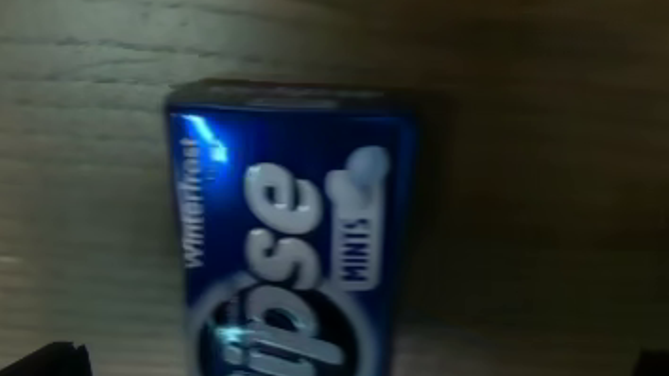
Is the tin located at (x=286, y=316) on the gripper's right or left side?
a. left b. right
a. left
